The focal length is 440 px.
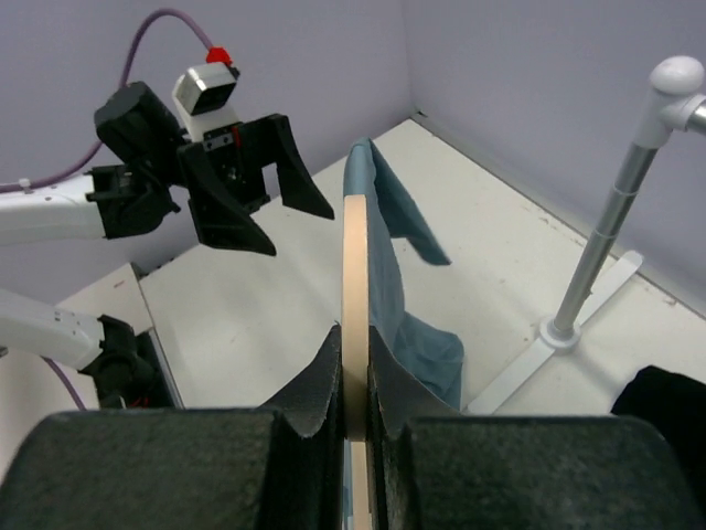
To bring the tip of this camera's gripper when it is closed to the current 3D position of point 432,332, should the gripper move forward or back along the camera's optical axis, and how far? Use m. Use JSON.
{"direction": "forward", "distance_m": 0.516}

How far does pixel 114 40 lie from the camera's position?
65.4 cm

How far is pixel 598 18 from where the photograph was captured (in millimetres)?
550

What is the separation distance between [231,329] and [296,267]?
164 mm

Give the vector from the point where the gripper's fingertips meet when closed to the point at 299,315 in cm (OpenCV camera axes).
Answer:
(-10.7, 5.8, 61.0)

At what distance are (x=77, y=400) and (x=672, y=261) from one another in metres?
0.983

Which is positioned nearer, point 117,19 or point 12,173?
point 117,19

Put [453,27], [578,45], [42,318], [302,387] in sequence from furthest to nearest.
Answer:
[453,27], [578,45], [42,318], [302,387]

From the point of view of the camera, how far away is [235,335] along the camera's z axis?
0.762 meters

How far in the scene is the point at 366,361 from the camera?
0.107 m

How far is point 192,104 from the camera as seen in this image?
1.278ft

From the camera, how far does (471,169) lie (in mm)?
883

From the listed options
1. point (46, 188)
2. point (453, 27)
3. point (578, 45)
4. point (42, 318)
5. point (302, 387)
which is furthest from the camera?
point (453, 27)

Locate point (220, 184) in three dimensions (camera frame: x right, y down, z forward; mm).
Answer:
(-130, -80, 399)

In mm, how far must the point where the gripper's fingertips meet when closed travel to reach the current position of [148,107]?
390

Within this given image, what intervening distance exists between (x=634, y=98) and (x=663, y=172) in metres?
0.109

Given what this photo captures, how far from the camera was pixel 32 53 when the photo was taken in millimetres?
613

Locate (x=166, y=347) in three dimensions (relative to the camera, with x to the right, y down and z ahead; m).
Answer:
(-0.353, 0.136, 0.778)

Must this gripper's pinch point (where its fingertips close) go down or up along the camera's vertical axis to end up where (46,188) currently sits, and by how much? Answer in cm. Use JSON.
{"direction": "up", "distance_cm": 10.6}

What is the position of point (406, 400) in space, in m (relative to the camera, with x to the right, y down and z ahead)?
(0.009, 0.024, 0.083)

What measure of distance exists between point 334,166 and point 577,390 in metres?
0.662

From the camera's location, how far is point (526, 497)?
0.096 feet

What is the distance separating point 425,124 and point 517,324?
546mm

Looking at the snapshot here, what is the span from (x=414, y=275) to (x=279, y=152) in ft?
1.226

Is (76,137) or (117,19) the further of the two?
(76,137)

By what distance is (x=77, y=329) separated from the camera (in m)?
0.576
